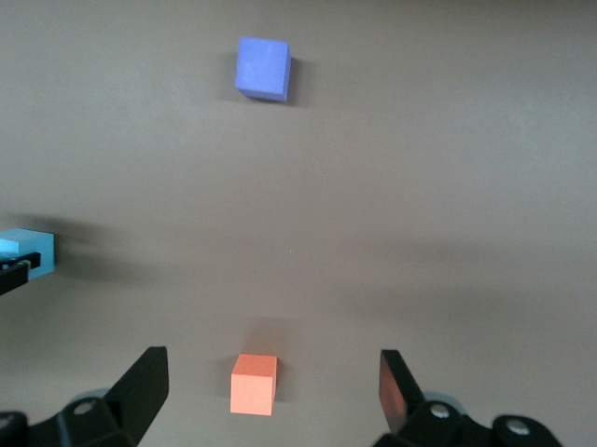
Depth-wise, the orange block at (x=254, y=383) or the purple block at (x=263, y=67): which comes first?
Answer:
the purple block
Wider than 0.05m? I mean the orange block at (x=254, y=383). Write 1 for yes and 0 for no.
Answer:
1
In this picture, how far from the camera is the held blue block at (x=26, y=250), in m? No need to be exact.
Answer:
0.49m
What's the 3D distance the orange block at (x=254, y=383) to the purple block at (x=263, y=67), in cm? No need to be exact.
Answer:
43cm
